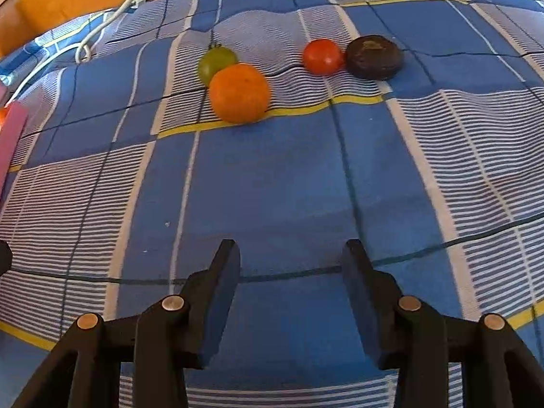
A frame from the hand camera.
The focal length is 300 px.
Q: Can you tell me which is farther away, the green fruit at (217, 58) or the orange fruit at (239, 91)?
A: The green fruit is the farther one.
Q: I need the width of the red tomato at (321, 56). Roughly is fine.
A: That'd be about 0.03 m.
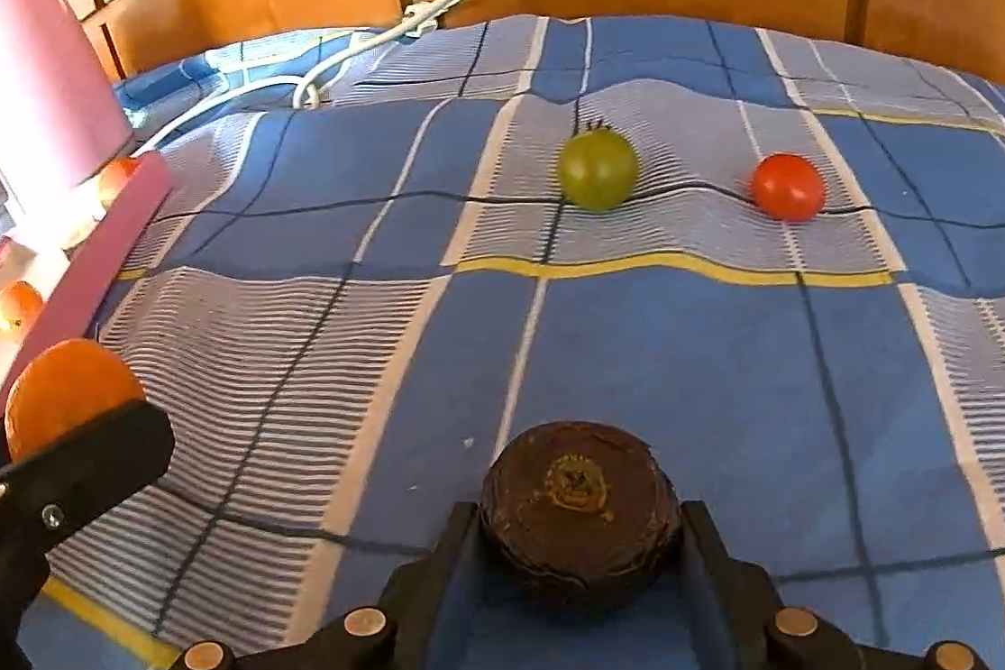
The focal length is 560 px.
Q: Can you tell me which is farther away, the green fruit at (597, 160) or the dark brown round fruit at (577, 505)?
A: The green fruit is the farther one.
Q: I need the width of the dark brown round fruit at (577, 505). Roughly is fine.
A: That'd be about 0.04 m.
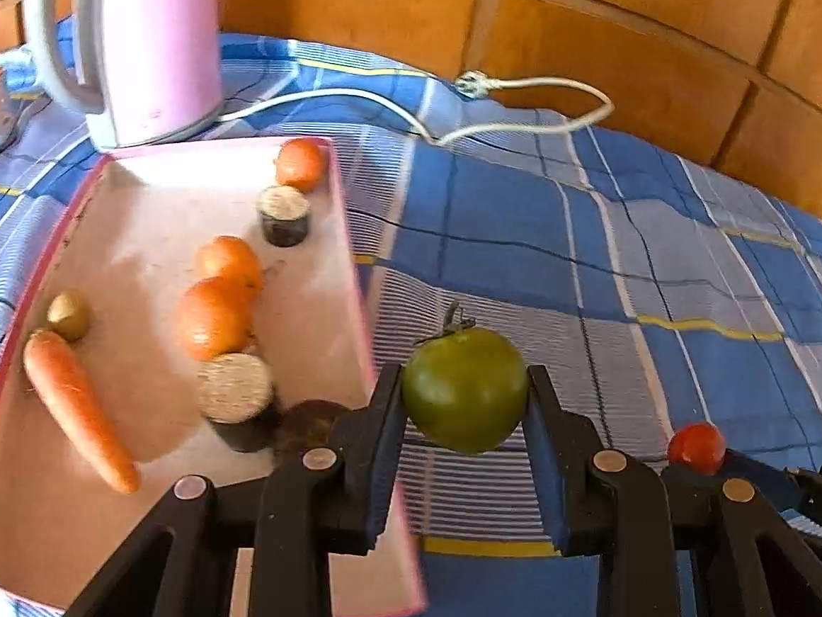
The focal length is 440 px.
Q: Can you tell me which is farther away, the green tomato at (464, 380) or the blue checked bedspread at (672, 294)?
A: The blue checked bedspread is the farther one.
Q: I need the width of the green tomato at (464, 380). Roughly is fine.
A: That'd be about 0.03 m.
